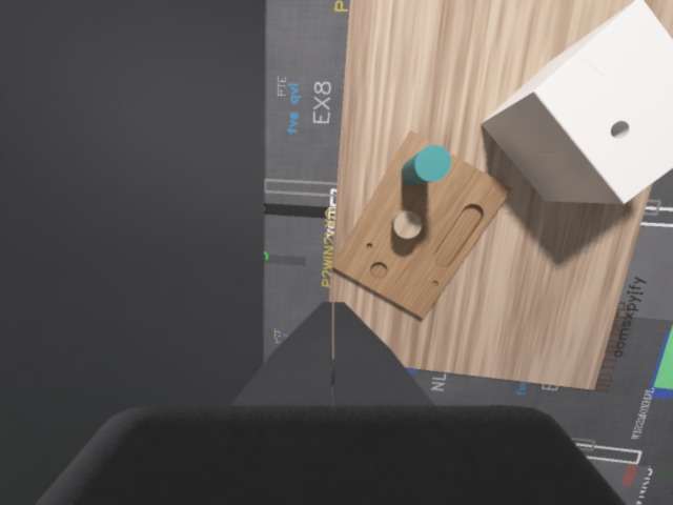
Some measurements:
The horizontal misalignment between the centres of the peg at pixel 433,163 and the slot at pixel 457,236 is 6.0 cm.
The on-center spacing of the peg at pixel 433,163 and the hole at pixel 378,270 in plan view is 8.1 cm.
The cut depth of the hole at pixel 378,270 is 0.5 cm.
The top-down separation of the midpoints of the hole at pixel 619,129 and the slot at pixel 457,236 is 8.6 cm.
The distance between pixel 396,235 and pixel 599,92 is 13.7 cm.
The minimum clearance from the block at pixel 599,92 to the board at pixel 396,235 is 1.5 cm.
